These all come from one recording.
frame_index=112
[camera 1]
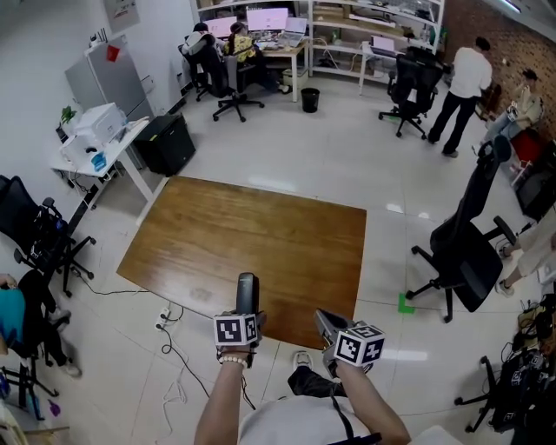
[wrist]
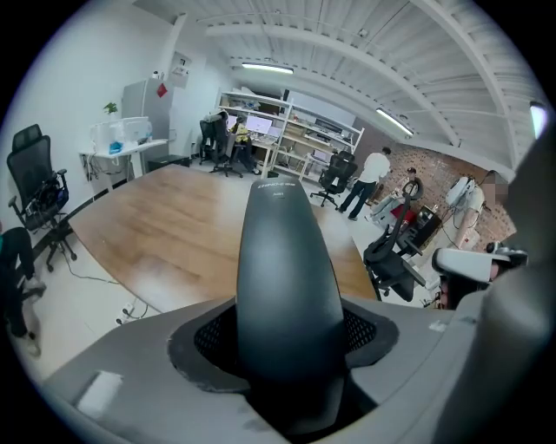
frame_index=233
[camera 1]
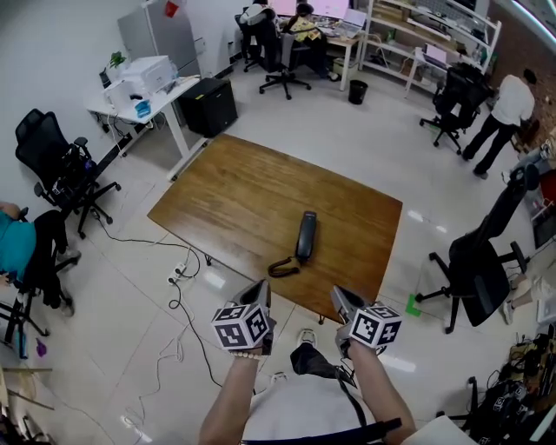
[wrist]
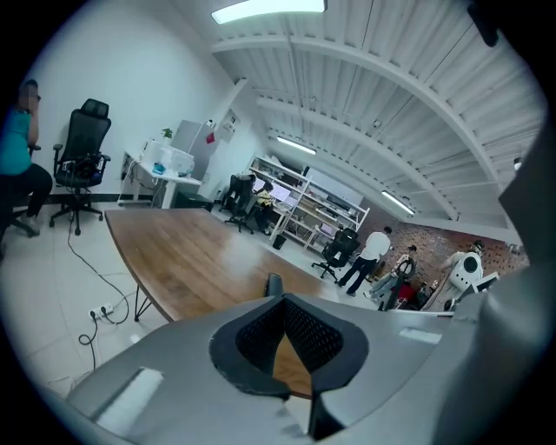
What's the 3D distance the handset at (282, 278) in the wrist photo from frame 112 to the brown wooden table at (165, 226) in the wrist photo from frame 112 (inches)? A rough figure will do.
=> about 14 inches
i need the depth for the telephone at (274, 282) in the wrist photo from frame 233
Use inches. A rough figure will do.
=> about 15 inches
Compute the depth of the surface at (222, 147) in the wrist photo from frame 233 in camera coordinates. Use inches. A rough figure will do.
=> about 90 inches
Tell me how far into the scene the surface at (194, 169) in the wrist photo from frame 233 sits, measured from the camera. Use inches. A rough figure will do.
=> about 66 inches
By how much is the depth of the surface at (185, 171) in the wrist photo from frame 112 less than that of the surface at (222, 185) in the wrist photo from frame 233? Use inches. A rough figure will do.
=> 100 inches
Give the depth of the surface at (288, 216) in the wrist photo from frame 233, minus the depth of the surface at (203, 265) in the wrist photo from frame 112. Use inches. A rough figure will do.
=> 130 inches
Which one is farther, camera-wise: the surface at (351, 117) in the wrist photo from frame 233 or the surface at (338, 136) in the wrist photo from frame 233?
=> the surface at (338, 136) in the wrist photo from frame 233
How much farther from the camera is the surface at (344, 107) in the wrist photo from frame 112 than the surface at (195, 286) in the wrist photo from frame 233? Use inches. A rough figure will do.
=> 94 inches
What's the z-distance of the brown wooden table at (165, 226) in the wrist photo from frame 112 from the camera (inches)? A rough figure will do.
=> about 10 inches
